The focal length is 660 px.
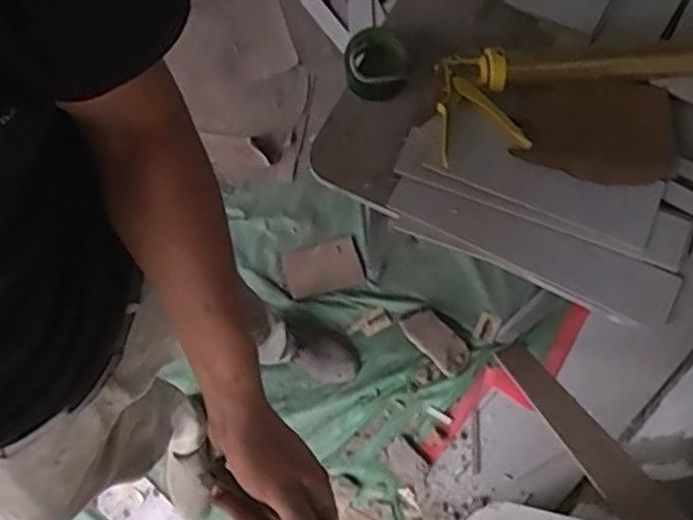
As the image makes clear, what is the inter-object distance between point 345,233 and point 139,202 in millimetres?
1159

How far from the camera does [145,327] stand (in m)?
0.66

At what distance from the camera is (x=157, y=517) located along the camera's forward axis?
4.875ft

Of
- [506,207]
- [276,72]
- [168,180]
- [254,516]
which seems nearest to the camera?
[168,180]

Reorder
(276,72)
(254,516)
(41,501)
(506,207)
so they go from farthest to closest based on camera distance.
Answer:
1. (276,72)
2. (506,207)
3. (41,501)
4. (254,516)

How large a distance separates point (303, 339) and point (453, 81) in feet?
2.56

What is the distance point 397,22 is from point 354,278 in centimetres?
72.9

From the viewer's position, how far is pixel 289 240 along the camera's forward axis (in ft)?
5.42

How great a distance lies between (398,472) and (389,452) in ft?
0.16

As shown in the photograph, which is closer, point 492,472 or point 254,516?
point 254,516

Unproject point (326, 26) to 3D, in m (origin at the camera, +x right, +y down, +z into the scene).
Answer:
(-0.055, -0.641, 1.822)

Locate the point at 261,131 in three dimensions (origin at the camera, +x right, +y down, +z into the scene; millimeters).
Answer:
(-226, -341, 1744)

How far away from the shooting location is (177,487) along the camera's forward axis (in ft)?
4.83

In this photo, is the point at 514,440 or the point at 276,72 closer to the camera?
the point at 514,440

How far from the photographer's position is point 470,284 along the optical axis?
1622 millimetres

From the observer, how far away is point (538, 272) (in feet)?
2.95

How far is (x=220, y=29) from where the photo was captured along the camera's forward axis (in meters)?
1.82

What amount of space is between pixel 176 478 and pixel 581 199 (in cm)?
107.1

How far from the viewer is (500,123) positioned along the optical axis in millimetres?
915

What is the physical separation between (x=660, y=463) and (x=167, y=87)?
1077mm

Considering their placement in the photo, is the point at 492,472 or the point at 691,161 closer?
the point at 691,161

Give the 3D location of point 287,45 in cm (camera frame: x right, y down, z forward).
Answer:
(-16.4, -59.3, 182.3)

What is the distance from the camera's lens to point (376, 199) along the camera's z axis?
0.95 m
